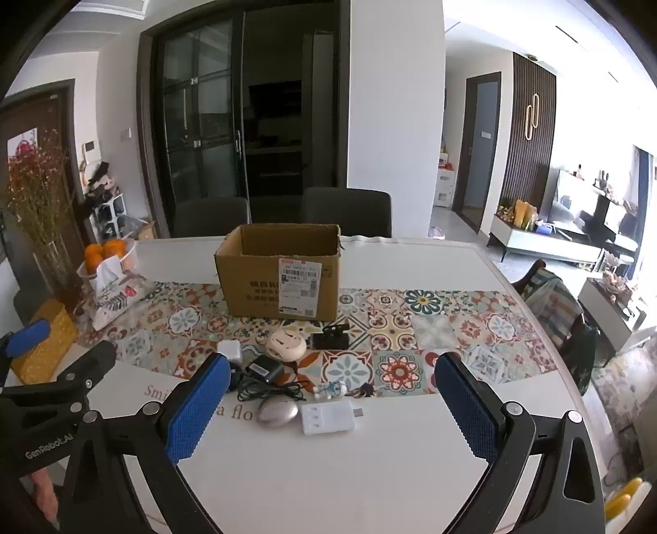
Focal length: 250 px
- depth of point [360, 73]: 112 centimetres
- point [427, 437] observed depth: 31 centimetres
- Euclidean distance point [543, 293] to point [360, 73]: 147 centimetres
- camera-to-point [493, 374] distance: 39 centimetres
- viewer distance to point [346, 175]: 152 centimetres
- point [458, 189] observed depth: 336 centimetres
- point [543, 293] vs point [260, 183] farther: point [260, 183]
